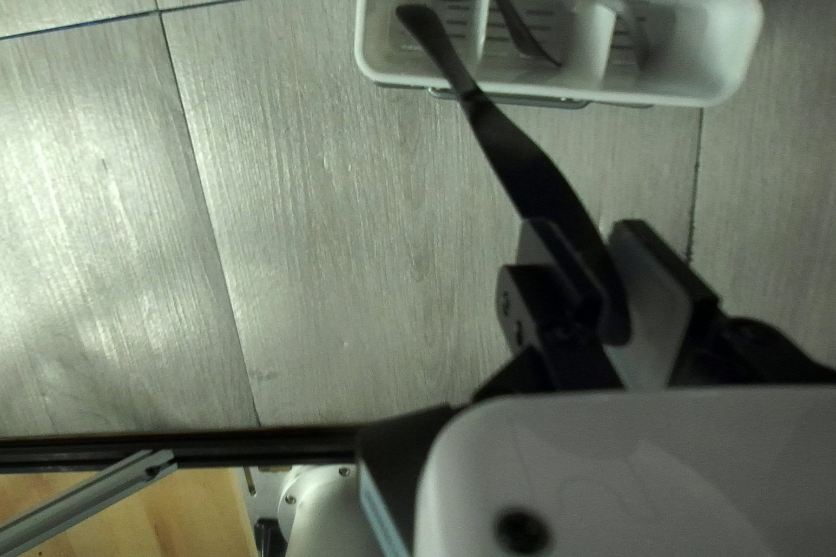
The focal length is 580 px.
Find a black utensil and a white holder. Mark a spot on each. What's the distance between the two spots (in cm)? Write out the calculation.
Black utensil: pixel (515, 164), depth: about 17.7 cm
White holder: pixel (703, 20), depth: about 23.7 cm
Gap in the image plane: about 11.6 cm
Depth gap = 23.7 - 17.7 = 6.0 cm
Straight-line distance = sqrt(gap in the image plane^2 + depth gap^2) = sqrt(11.6^2 + 6.0^2) = 13.1 cm
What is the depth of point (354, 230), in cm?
38.6
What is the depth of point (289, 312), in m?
0.417
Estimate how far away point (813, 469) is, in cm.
7.1
